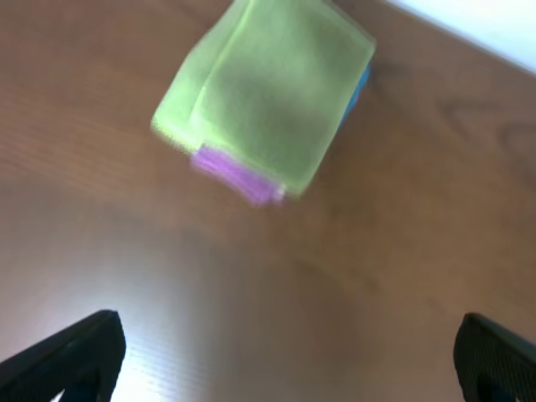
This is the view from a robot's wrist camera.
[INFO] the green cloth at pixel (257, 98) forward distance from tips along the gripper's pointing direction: 22 centimeters
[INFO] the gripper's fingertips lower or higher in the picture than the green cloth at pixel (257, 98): lower
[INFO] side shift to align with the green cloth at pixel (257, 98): 2 centimeters left
